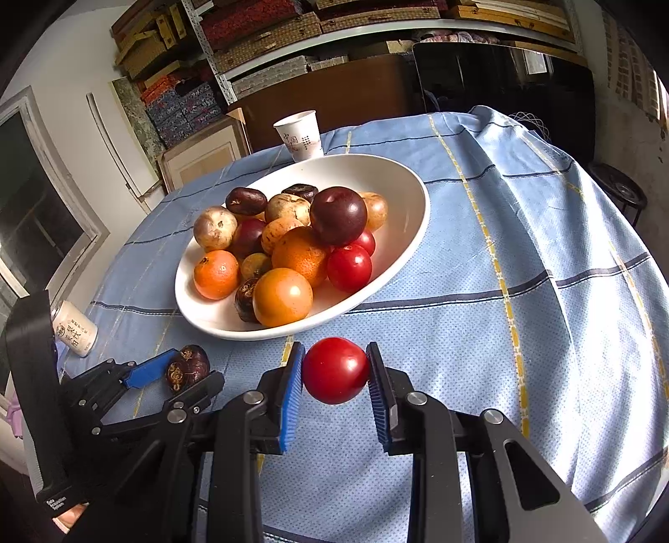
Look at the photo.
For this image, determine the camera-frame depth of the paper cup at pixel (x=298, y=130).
Depth: 352mm.

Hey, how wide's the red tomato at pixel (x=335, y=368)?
Looks like 30mm.

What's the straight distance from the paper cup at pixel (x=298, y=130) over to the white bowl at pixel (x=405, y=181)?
Best guess: 227mm.

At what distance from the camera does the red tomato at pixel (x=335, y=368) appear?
The red tomato at pixel (x=335, y=368) sits about 104mm away.

